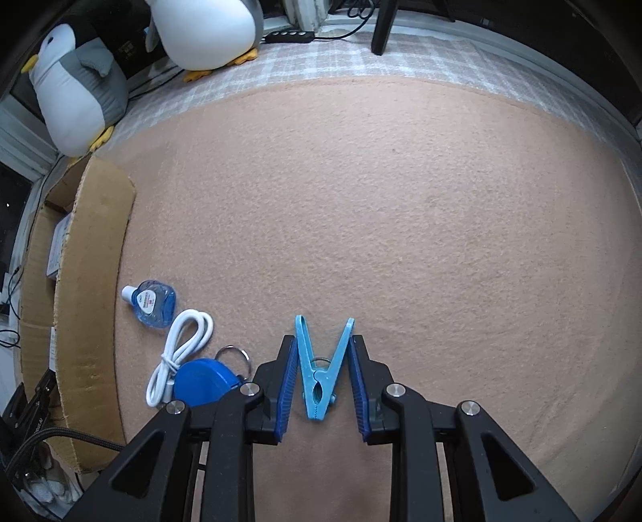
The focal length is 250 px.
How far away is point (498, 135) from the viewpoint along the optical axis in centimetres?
14.2

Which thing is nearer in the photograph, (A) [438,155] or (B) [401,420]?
(B) [401,420]

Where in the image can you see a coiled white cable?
(181, 353)

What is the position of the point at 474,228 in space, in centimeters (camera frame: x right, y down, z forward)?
(9.5, -3.2, 13.1)

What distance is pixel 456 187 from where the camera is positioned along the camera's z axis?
138mm

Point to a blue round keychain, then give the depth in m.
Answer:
(205, 382), 0.116 m

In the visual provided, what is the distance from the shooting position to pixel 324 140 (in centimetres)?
15.7

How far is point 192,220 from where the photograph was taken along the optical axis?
6.20 inches

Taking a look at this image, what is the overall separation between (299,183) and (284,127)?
59mm

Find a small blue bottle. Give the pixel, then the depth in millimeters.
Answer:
[155,303], 130 millimeters

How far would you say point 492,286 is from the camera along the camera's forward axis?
0.123m

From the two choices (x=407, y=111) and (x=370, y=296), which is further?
(x=407, y=111)

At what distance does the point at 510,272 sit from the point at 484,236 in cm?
2.9

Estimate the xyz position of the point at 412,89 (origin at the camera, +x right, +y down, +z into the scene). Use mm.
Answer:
(79, -167, 160)

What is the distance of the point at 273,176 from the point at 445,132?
134 millimetres

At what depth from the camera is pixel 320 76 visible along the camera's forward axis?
6.99 inches

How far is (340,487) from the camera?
4.37 inches

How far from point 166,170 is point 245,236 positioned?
0.387 feet

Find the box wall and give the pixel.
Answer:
[92, 281]

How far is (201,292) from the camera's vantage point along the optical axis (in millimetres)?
145

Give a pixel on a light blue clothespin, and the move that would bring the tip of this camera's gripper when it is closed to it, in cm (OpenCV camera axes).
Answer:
(317, 382), offset (-0.3, 1.5, -1.4)

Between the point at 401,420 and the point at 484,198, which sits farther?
the point at 484,198
